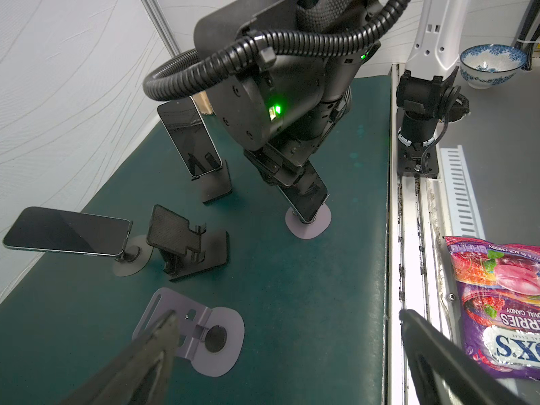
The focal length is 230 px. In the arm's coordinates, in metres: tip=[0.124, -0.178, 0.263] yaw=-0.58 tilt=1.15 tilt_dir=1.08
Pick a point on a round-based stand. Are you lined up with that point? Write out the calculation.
Round-based stand: pixel (305, 231)
Where the gripper would land, going straight down: (326, 367)
Offset right in the image ≈ -0.018 m
Offset up in the image ≈ 0.189 m
Image right, in the arm's axes = (cos(yaw), sin(yaw)) = (cos(-0.58), sin(-0.58)) = (0.836, -0.548)
Image up, in the arm's axes = (-sin(yaw), cos(yaw)) = (0.548, 0.836)
Move = offset right × image right + offset up × image up = -0.018 × (0.836, -0.548) + 0.189 × (0.548, 0.836) = (0.089, 0.168) m
New position = tip + move = (0.124, -0.178) + (0.089, 0.168) = (0.213, -0.010) m
Length of the move = √(0.089² + 0.168²) = 0.190 m
Lined up (within 0.02 m)? 0.190 ≥ 0.02, so no
